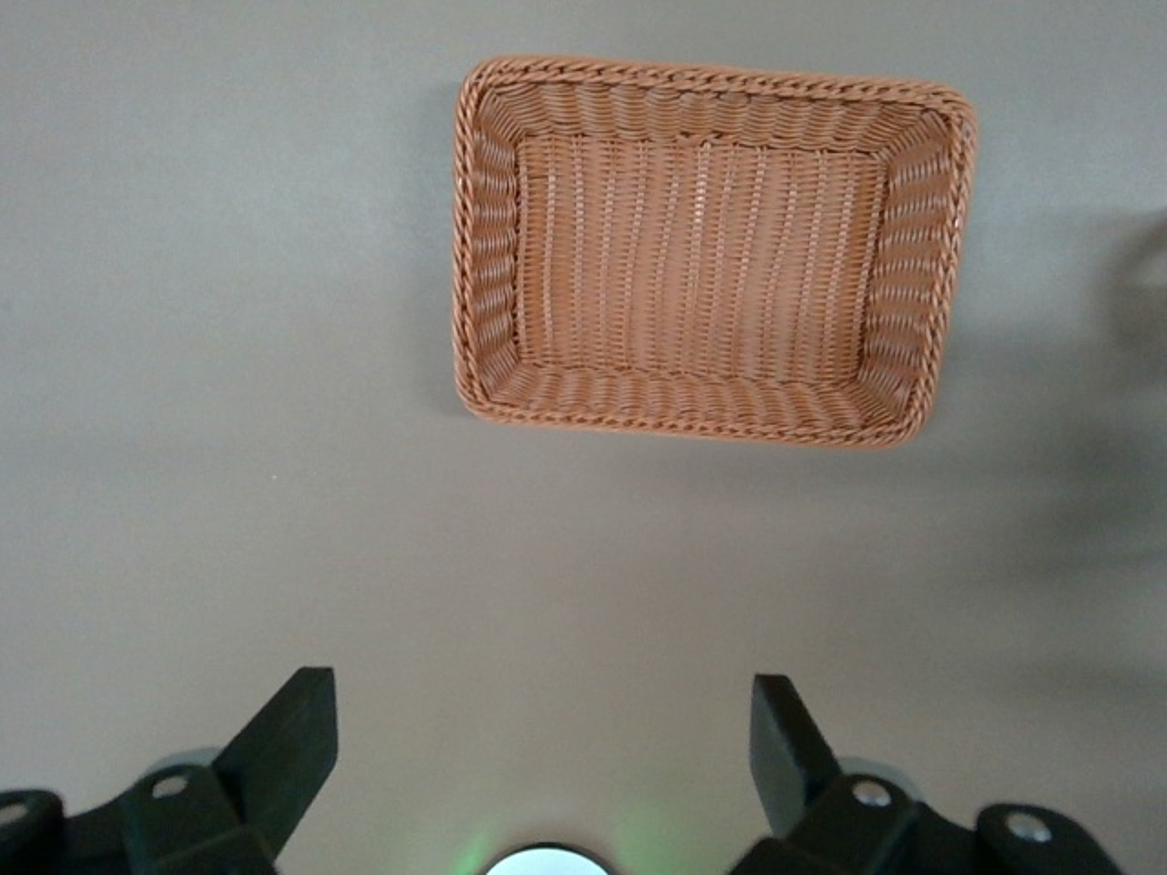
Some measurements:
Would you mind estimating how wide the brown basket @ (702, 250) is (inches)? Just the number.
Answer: 10
